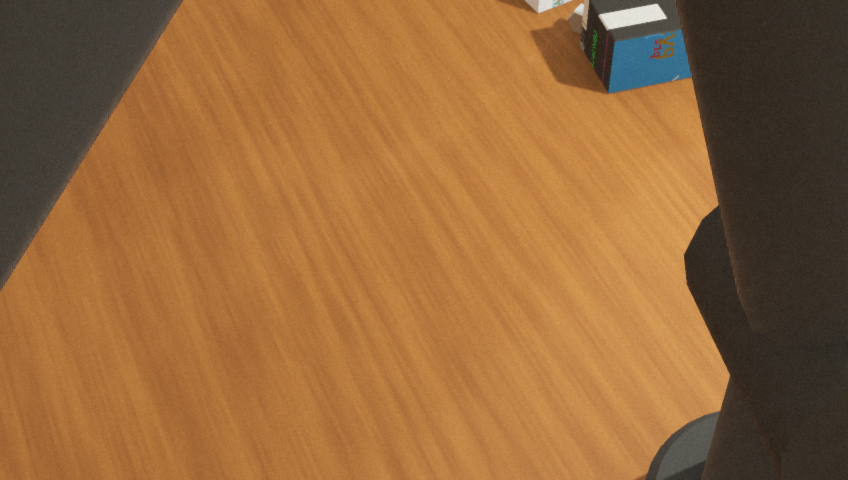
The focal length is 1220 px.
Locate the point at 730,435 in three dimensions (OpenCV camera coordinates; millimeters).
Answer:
(106, 68, 425)

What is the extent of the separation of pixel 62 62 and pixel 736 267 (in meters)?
0.25

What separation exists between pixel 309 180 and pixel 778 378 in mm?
341

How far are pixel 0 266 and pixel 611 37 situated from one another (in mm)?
548

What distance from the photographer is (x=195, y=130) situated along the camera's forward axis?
68.0 cm

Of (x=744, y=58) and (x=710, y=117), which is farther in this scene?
(x=710, y=117)

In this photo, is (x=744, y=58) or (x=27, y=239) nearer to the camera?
(x=27, y=239)

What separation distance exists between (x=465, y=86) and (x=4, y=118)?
1.864 feet

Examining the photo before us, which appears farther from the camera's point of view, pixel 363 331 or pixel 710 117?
pixel 363 331

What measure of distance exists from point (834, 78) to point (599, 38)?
42.7 cm

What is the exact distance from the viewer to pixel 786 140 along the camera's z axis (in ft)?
0.94

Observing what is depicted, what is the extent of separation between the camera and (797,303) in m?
0.34

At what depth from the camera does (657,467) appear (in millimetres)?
488

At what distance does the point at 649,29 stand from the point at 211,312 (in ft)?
0.93

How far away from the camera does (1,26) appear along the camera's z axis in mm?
137

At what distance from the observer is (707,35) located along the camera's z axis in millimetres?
276

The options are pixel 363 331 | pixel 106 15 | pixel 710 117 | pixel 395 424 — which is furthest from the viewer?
pixel 363 331

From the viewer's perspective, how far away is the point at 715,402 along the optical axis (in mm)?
551

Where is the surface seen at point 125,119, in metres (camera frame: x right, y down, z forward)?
(-0.167, -0.068, 0.687)

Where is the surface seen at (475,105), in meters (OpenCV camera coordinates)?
(0.029, -0.076, 0.690)

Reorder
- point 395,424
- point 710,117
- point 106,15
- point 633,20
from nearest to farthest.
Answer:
point 106,15 < point 710,117 < point 395,424 < point 633,20

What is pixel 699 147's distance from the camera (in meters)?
0.66

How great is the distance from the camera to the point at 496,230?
0.62 metres
